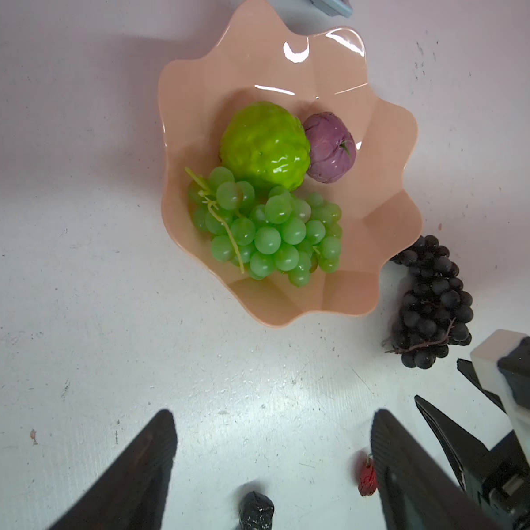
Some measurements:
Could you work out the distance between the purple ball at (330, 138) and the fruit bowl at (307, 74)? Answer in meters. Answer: 0.072 meters
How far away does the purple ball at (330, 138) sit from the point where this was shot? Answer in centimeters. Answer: 26.1 centimeters
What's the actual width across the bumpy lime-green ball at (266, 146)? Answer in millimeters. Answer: 69 millimeters
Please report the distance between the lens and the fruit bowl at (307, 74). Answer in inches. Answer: 11.2 inches
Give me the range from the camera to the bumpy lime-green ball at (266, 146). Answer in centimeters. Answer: 22.1 centimeters
